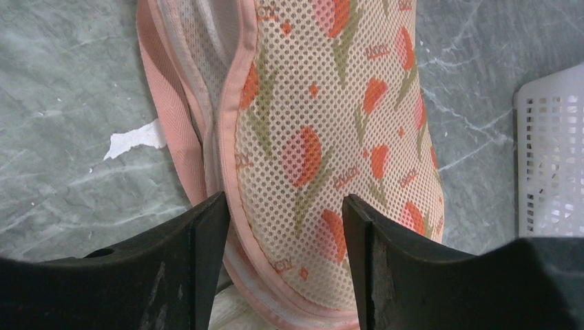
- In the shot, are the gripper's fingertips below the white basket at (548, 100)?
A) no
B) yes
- B
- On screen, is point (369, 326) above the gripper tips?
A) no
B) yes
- A
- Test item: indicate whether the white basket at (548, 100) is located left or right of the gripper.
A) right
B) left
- A
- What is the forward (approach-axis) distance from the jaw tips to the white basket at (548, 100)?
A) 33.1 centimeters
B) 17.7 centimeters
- B
